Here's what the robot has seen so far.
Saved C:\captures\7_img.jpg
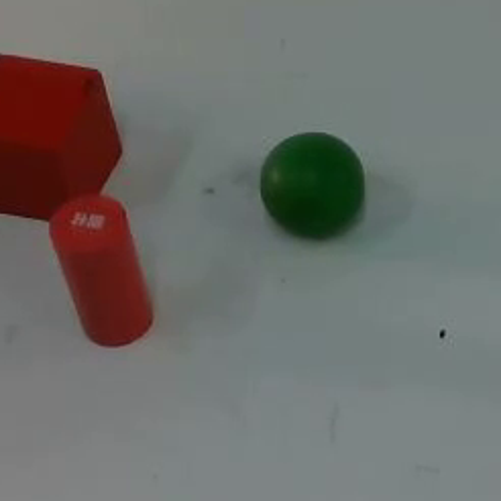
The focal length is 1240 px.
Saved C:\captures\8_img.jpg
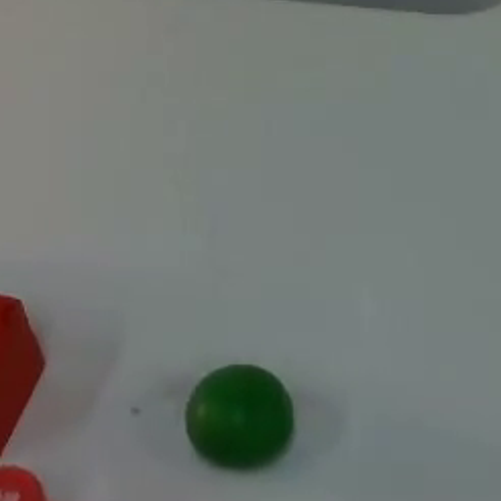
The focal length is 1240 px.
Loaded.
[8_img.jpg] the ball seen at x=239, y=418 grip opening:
4cm
